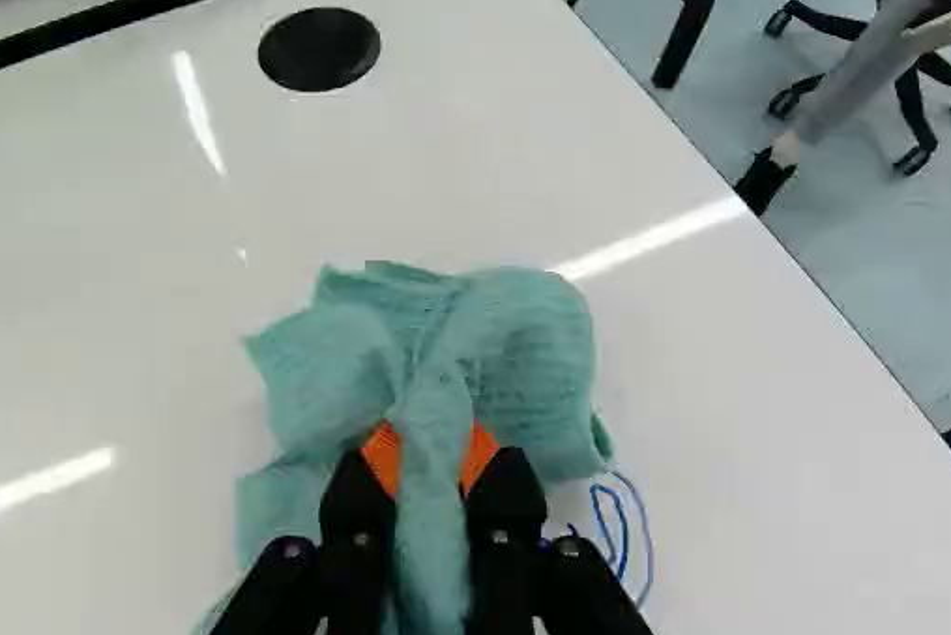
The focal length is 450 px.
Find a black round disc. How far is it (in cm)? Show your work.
Location: (317, 51)
Edges: (259, 49), (379, 49)
Size in the image = 379 − 259 = 120 px
Physical size ≈ 8.9 cm
Distance from the camera = focal length × physical size ÷ size in the image = 450 × 8.9 ÷ 120 = 33.4 cm
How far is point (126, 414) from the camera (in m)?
0.231
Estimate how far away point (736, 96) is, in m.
1.407
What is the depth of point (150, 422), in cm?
22.9
